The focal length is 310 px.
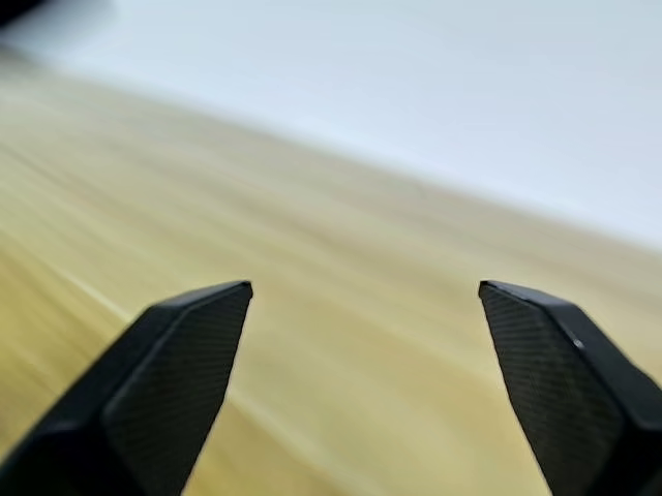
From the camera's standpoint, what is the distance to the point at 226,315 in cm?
8.7

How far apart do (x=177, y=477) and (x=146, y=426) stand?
1.9 centimetres

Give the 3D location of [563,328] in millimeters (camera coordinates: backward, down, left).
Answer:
(-62, 13, -45)

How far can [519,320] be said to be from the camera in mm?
77

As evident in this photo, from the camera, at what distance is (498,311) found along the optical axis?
90 mm

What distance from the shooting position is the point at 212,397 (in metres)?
0.081

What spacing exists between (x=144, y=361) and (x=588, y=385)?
0.260 ft

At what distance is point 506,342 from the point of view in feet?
0.281

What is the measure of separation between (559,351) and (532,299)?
1.3cm

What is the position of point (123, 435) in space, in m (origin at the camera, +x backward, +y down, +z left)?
(-0.050, 0.027, 0.034)

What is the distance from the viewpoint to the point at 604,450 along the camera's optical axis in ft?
0.172

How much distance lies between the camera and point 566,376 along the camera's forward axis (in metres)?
0.061

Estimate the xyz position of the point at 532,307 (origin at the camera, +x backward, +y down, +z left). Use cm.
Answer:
(-7.0, 1.0, -4.4)

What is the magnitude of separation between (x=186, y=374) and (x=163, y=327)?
1.4 centimetres

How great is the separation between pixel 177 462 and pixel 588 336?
0.285ft

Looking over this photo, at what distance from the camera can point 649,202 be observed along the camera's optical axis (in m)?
0.430

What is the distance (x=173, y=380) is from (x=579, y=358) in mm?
78

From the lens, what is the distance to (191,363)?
7.0 centimetres
